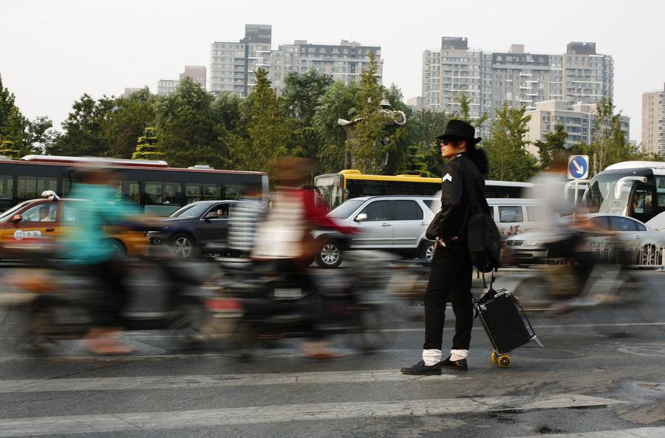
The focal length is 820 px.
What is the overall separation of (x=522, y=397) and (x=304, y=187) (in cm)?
256

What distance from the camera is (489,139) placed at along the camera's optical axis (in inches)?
1953

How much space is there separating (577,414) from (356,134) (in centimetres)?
3501

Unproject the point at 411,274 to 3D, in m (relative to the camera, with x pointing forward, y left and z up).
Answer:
(8.13, -0.78, -0.55)

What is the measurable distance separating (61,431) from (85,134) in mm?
60566

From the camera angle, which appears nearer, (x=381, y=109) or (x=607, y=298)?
(x=607, y=298)

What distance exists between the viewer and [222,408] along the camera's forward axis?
4941 mm

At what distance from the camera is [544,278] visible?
27.7 ft

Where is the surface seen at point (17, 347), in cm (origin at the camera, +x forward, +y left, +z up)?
(678, 261, -106)

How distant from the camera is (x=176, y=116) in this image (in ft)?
216

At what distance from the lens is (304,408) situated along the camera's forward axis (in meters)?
4.96

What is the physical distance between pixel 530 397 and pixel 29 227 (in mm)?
13135

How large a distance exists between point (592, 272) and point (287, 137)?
32662 mm

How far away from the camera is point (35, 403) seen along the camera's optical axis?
195 inches

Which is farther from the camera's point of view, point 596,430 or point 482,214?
point 482,214

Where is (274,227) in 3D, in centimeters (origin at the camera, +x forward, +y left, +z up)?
(676, 48, -7)

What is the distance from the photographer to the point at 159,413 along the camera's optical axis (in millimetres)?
4773

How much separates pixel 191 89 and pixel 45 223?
169 feet

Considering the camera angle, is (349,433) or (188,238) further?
(188,238)

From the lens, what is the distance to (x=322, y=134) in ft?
188

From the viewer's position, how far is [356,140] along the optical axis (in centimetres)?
3925

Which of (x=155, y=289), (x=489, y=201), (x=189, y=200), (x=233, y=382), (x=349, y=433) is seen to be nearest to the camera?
(x=349, y=433)

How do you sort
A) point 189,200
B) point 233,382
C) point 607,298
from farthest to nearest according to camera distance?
point 189,200, point 607,298, point 233,382
